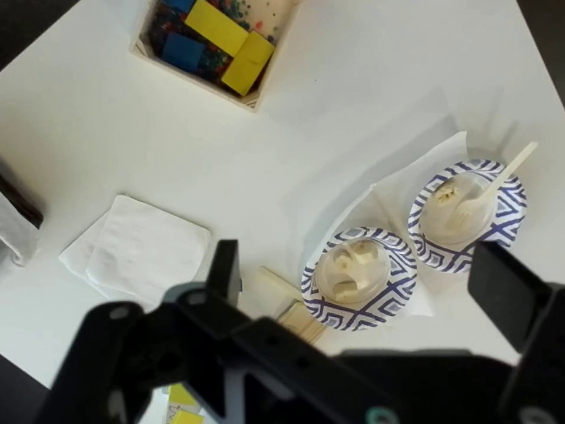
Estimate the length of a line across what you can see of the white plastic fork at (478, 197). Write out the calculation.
Actual span ≈ 14.4 cm
Opposite edges: (447, 228), (535, 142)
Apparent span = √((535 - 447)² + (228 - 142)²) = 123 px
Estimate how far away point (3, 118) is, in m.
0.462
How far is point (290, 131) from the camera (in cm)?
50.0
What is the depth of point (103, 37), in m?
0.444
